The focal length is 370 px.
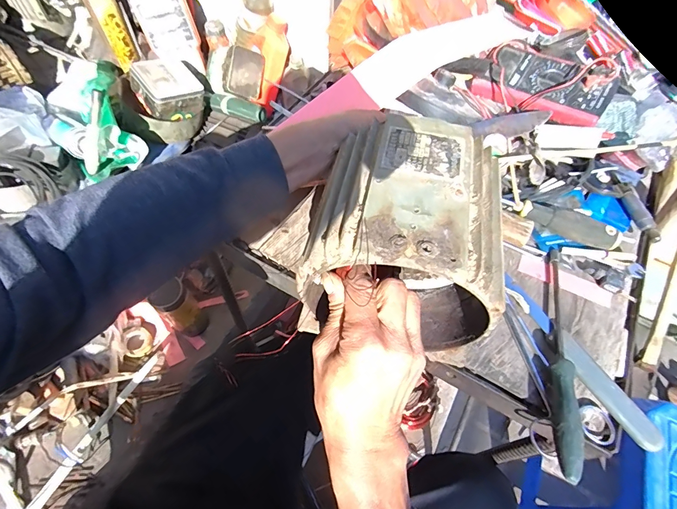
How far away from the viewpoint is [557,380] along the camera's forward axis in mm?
341

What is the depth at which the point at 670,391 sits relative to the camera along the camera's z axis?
1.195 metres

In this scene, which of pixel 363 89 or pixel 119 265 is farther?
pixel 363 89

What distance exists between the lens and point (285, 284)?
1.465 ft

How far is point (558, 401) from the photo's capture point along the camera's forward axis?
32.8cm

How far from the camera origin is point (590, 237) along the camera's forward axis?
0.434 metres

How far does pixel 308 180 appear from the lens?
0.378 metres

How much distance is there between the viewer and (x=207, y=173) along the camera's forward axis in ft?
1.044

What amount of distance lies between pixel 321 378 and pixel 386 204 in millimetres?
135

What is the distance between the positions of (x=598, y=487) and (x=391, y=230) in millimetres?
1219

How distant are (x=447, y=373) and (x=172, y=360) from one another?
2.027ft

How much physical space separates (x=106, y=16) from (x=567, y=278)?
39.63 inches

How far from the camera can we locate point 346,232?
0.854 ft

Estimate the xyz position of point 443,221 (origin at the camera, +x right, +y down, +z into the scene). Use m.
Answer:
(0.074, -0.023, 0.258)

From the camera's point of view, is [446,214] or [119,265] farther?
[119,265]

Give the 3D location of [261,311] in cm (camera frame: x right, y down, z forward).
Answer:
(-19.3, 14.3, 91.4)

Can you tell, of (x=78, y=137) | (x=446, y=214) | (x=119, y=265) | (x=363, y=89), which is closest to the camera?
(x=446, y=214)

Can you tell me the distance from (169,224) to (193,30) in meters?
0.777

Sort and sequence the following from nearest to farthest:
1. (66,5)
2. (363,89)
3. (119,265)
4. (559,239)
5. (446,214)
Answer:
(446,214) < (119,265) < (559,239) < (363,89) < (66,5)

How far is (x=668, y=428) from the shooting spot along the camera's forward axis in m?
0.701

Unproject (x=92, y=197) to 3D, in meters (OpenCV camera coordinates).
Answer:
(-0.185, -0.043, 0.276)

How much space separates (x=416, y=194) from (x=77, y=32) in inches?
66.75

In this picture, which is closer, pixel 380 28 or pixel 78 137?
pixel 380 28
